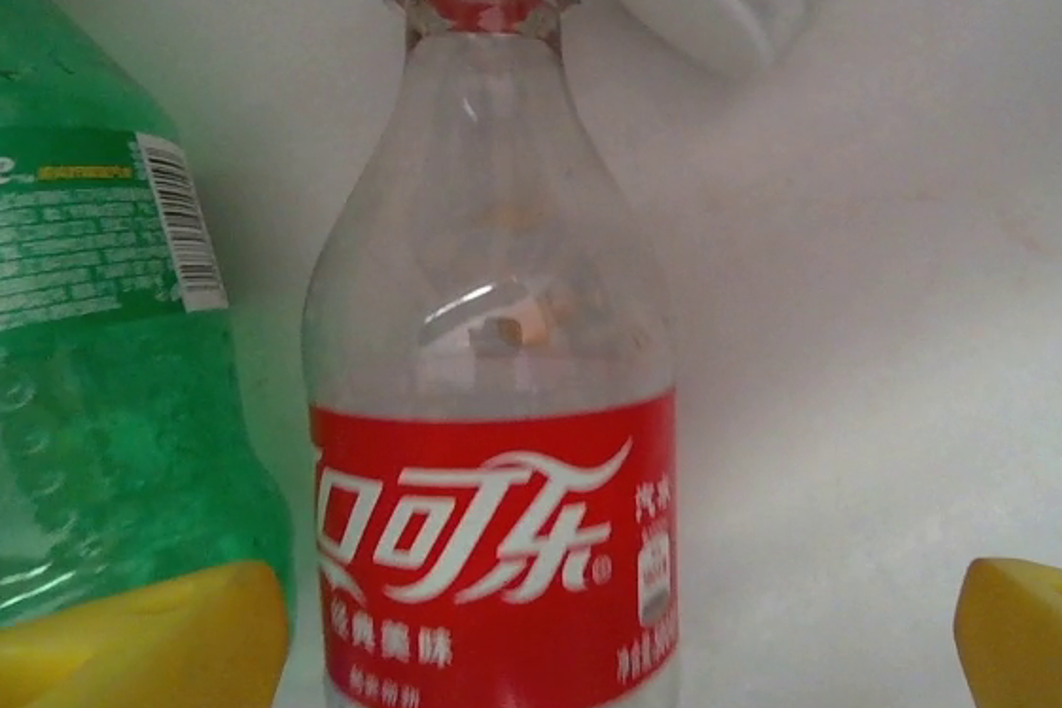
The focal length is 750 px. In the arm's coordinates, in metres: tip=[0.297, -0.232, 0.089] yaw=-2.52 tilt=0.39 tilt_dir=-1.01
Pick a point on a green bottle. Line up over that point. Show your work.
Green bottle: pixel (106, 362)
Where the gripper would land: (616, 558)
Offset right in the picture ≈ -0.079 m
Offset up in the picture ≈ 0.028 m
Picture right, in the arm's axes = (cos(yaw), sin(yaw)) = (cos(-2.52), sin(-2.52)) = (-0.813, -0.582)
Picture up, in the arm's axes = (-sin(yaw), cos(yaw)) = (0.582, -0.813)
Move = offset right * picture right + offset up * picture up = -0.079 * (-0.813, -0.582) + 0.028 * (0.582, -0.813) = (0.081, 0.023) m
Goal = tip + move = (0.297, -0.232) + (0.081, 0.023) = (0.378, -0.209) m
Length of the move = sqrt(0.081^2 + 0.023^2) = 0.084 m
Lined up before moving (within 0.02 m)? 0.084 >= 0.02, so no
